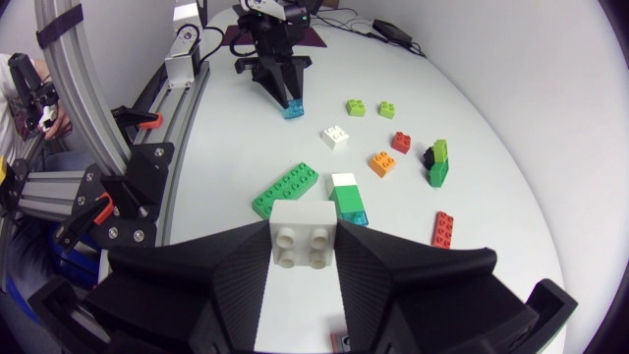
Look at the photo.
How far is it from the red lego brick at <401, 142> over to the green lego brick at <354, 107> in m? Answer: 0.115
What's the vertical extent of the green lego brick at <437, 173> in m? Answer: 0.035
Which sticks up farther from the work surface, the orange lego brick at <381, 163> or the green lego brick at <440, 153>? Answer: green lego brick
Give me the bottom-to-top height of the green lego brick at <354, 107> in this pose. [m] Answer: 0.022
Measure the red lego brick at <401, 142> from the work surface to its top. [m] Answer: 0.022
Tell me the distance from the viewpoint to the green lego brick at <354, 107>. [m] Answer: 0.425
